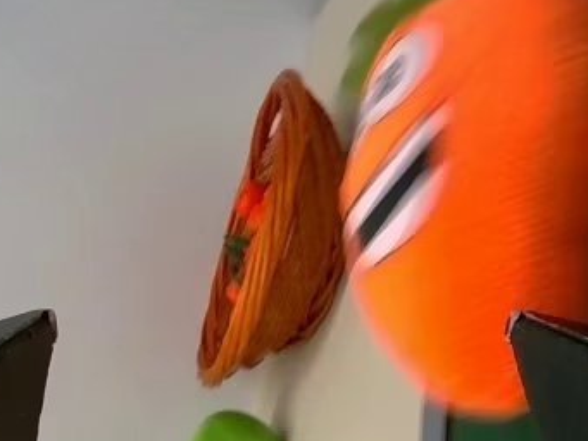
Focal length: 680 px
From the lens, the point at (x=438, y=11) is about 16 cm away.
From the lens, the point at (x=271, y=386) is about 57 cm away.
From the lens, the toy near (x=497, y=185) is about 13 cm away.
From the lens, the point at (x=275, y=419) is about 54 cm away.
